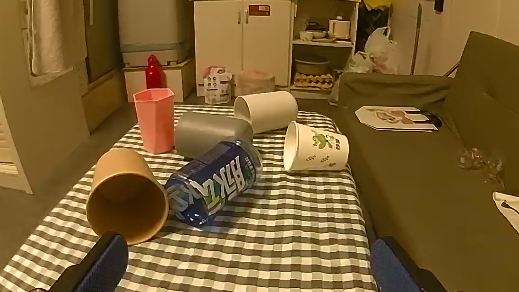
### Up or down in the image: which way must the pink cup at pixel (154, 105) move to reach the blue bottle? Format: JSON
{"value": "down"}

### In the image, should the white cup at pixel (309, 147) move up or down to reach the brown paper cup at pixel (128, 203)? Format: JSON
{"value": "down"}

### which way does the white cup at pixel (309, 147) need to move to get to the pink cup at pixel (154, 105)? left or right? Format: JSON
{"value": "left"}

### For a robot that picked up the blue bottle, which way would it carry it to reach the white cup at pixel (309, 147), left or right in the frame? Format: JSON
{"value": "right"}

### In relation to the brown paper cup at pixel (128, 203), is the blue bottle right or left in the image? Format: JSON
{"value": "right"}

### Given a maximum jaw aperture of 8 centimetres, is the blue bottle too wide to be grasped between the jaws? Format: JSON
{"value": false}

